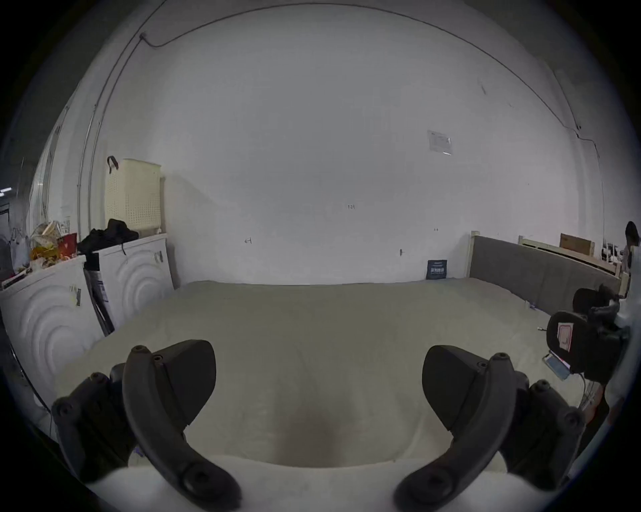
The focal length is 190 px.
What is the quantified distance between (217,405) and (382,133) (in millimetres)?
1459

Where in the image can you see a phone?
(557, 365)

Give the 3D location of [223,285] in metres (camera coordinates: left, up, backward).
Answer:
(0.610, -0.177, -1.077)

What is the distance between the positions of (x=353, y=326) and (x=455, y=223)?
3.542 ft

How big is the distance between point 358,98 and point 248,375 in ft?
4.960

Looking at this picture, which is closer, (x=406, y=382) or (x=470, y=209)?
(x=406, y=382)

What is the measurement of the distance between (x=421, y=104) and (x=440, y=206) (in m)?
0.768

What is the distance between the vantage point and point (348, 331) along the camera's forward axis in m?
0.633

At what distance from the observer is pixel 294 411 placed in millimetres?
318

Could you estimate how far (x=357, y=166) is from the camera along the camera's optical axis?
41.17 inches

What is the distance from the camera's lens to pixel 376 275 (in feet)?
3.896

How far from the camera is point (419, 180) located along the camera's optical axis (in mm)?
1062

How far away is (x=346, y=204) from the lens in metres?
1.094

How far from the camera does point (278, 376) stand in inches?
16.62

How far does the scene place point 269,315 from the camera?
743 mm

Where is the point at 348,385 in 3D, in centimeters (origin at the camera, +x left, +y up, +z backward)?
(-6.8, -31.8, -39.3)

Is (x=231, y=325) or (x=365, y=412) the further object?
(x=231, y=325)

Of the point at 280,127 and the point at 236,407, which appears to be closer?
the point at 236,407
